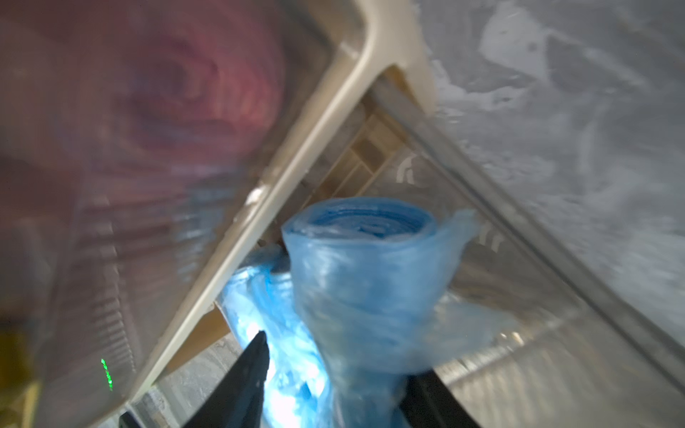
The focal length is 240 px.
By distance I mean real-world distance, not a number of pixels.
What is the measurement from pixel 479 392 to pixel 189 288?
147 mm

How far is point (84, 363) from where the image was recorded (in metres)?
0.074

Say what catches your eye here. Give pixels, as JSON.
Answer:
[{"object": "pink roll", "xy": [177, 84]}]

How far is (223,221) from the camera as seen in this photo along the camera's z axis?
6.7 cm

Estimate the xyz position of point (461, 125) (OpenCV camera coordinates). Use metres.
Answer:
(0.062, -0.038, 0.115)

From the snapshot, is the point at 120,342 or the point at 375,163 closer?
the point at 120,342

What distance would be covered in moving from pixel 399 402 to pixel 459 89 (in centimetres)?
12.3

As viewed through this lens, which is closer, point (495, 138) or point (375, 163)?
point (495, 138)

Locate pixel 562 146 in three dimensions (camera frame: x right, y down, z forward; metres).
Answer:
(0.096, -0.025, 0.099)

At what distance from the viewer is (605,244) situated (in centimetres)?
9.6

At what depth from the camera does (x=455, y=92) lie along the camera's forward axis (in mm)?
115

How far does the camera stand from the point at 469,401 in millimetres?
127

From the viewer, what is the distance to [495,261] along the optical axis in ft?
0.376

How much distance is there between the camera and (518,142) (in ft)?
0.348

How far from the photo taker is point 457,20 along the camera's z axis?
0.112 m

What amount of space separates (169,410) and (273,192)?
37.3 centimetres

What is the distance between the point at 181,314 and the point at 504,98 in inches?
6.17

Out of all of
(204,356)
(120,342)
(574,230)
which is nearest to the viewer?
(120,342)
